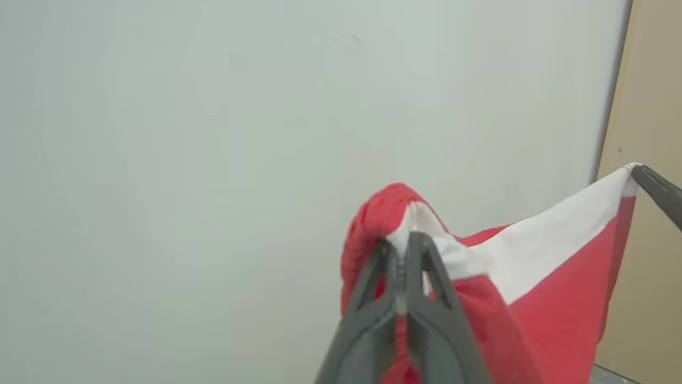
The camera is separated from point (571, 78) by 1.139 m.
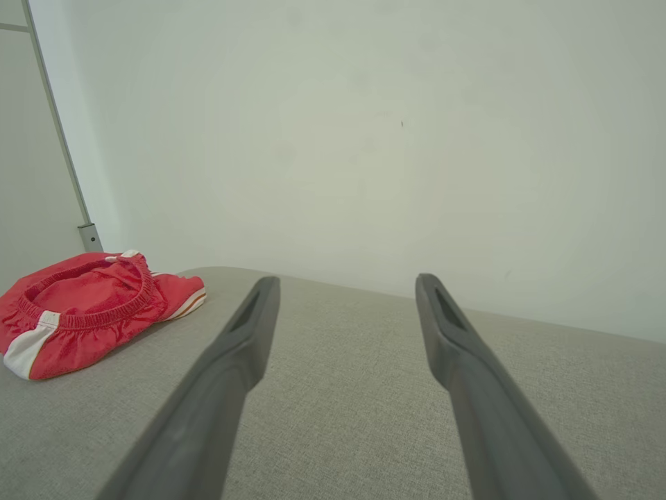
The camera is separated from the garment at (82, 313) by 0.412 m.
